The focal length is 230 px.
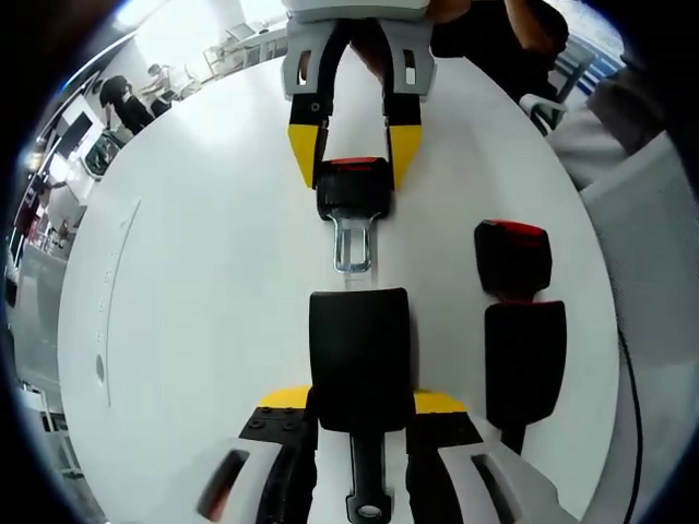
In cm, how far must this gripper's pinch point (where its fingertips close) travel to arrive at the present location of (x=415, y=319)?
5.0

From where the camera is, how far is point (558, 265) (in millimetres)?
137

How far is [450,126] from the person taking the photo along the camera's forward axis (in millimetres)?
187

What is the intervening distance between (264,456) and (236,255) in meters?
0.147

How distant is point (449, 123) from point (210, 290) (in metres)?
0.271

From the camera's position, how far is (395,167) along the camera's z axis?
142mm

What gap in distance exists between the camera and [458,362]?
0.413ft

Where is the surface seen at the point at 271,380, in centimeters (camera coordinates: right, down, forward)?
(-5.7, 6.5, 13.1)

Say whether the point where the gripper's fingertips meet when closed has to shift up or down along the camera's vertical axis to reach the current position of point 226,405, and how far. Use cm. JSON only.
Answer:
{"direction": "down", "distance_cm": 3.1}

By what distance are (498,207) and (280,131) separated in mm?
226

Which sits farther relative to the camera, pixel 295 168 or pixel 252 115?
pixel 252 115

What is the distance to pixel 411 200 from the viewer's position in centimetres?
16.1

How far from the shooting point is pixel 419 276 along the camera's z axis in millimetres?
144

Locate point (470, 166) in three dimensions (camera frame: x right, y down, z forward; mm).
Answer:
(96, -98, 168)

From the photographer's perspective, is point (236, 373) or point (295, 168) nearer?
point (236, 373)

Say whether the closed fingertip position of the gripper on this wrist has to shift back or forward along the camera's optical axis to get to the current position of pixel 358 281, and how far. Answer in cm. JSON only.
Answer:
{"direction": "forward", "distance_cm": 3.0}

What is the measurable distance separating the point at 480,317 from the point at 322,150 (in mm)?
155

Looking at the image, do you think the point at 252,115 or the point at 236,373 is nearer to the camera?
the point at 236,373

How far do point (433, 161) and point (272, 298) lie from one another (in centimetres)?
16.7

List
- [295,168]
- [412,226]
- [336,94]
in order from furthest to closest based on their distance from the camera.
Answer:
1. [336,94]
2. [295,168]
3. [412,226]

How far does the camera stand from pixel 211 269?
0.520ft

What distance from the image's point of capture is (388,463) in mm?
110

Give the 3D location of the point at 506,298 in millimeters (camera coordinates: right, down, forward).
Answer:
(91, 12, 123)

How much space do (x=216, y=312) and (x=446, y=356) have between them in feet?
0.527

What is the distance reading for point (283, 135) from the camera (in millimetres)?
198

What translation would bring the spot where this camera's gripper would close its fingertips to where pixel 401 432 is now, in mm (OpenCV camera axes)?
(22, 34, 0)

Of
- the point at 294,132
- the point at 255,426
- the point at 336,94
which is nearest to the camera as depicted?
the point at 255,426
